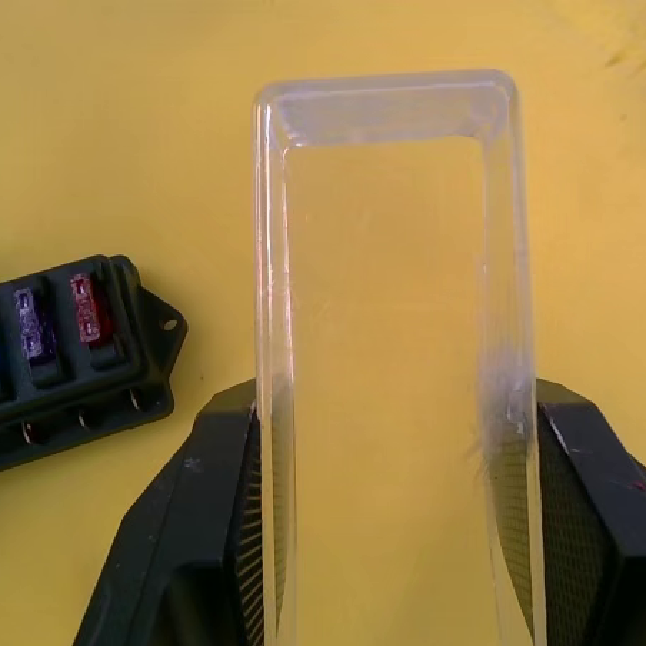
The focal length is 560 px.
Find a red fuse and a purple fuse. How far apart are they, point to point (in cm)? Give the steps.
Red fuse: at (93, 320), depth ≈ 14.6 cm
Purple fuse: at (36, 329), depth ≈ 14.5 cm
Offset in the image plane ≈ 1.5 cm
Depth offset = 14.6 − 14.5 = 0.1 cm
Total distance = √(offset in the image plane² + depth offset²) = √(1.5² + 0.1²) = 1.5 cm
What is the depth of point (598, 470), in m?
0.067
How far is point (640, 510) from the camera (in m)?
0.062
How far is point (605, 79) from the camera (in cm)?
21.6
